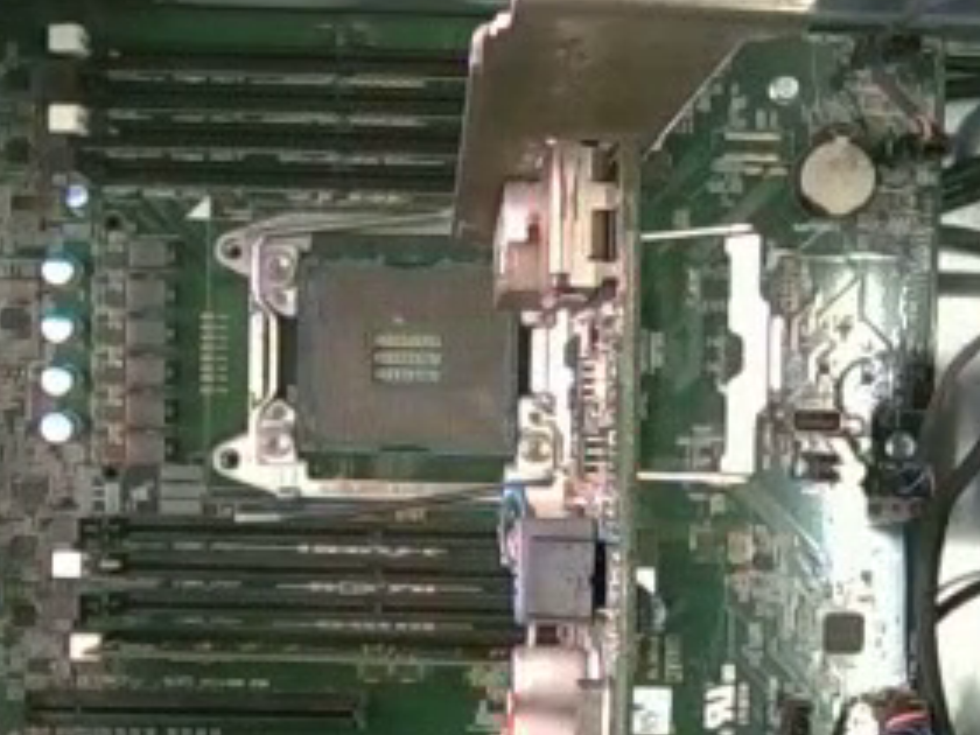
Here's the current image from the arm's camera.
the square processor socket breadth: 0.059 metres
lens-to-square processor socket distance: 0.368 metres
